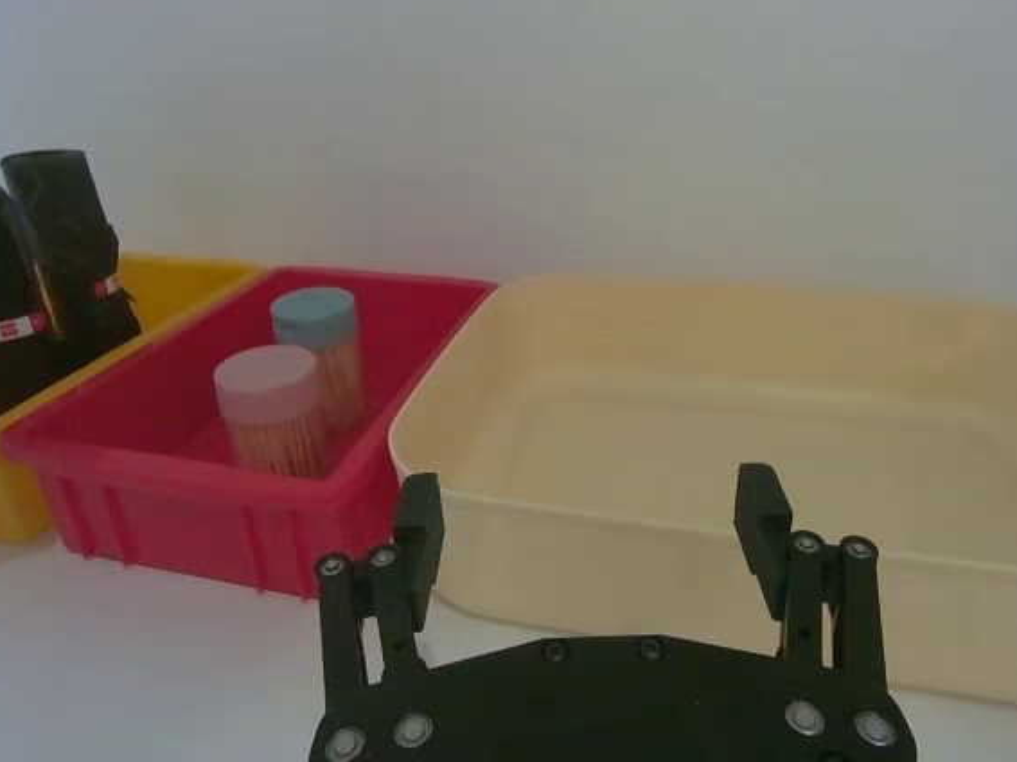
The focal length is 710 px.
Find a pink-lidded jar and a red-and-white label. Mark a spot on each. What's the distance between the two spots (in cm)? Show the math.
Pink-lidded jar: pixel (270, 383), depth: about 34.7 cm
Red-and-white label: pixel (13, 329), depth: about 41.1 cm
Difference across the image: about 18.0 cm
Depth difference = 41.1 - 34.7 = 6.4 cm
Total distance = sqrt(difference across the image^2 + depth difference^2) = sqrt(18.0^2 + 6.4^2) = 19.1 cm
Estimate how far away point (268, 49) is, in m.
0.532
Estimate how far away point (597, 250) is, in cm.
54.8
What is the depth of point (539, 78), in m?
0.503
